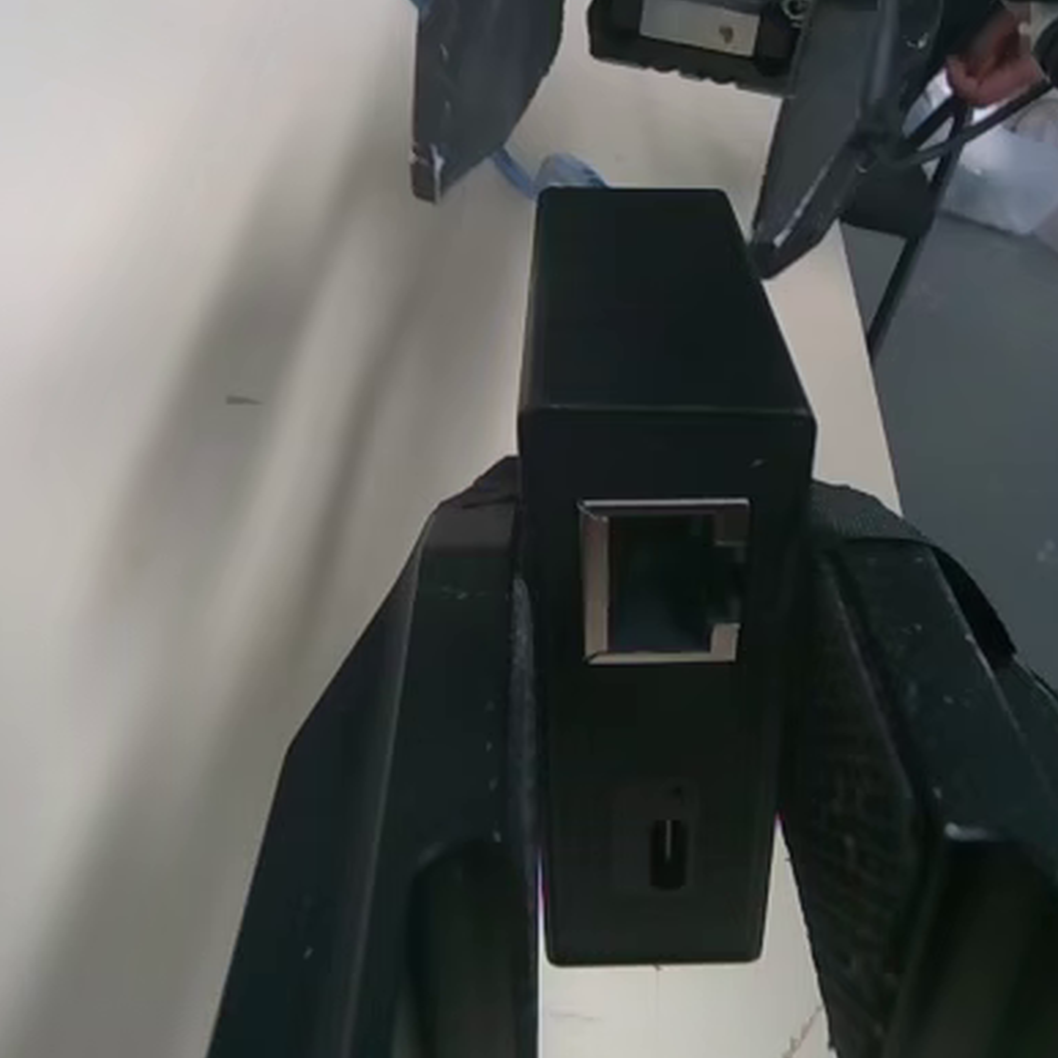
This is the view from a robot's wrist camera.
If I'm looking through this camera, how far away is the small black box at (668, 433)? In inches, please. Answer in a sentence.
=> The distance between the lens and the small black box at (668, 433) is 2.9 in.
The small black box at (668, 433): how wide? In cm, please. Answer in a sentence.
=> From the image, the width of the small black box at (668, 433) is estimated at 1.9 cm.
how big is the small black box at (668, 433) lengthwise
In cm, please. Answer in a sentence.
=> In real life, the small black box at (668, 433) is about 7.2 cm long.
